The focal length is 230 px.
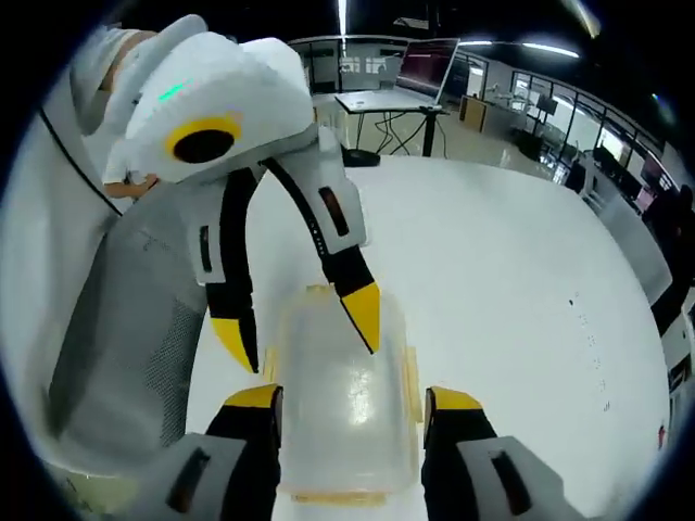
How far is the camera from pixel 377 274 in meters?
0.308

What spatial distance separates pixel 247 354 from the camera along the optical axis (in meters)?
0.141

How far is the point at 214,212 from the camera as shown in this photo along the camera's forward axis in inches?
4.32

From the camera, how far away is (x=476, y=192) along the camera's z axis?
445 mm

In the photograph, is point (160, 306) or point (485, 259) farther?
point (485, 259)

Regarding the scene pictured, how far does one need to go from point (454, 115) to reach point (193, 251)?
6.210m

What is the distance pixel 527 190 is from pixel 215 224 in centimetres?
73.4

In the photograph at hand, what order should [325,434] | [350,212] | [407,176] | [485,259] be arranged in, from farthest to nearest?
[407,176] > [485,259] > [325,434] > [350,212]

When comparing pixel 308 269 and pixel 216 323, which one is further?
pixel 308 269

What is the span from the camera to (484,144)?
285.0 cm

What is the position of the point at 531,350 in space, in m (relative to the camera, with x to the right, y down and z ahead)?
(0.244, 0.097, 0.221)

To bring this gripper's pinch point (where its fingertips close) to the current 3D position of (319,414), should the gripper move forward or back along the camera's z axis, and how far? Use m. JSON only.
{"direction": "forward", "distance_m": 0.072}

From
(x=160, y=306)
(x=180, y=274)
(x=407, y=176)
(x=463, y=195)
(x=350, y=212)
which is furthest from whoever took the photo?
(x=407, y=176)

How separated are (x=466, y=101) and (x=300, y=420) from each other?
527.2cm

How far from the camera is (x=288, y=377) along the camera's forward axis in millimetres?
225

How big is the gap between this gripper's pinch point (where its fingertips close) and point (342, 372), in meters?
0.112

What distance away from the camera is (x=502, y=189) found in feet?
1.531

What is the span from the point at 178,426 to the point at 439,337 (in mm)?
348

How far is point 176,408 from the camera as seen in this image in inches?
7.60

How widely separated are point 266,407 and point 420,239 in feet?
1.076

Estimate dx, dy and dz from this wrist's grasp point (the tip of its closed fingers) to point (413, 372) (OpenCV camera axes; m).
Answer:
(0.057, 0.045, 0.091)

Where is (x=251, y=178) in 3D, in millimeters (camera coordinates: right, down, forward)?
(-61, -62, 126)

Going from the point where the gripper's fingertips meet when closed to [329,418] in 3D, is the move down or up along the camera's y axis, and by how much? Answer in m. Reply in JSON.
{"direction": "down", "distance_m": 0.086}

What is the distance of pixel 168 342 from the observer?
0.234 m

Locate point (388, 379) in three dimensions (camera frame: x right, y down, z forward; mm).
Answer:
(42, 107, 221)

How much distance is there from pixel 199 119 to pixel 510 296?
373mm
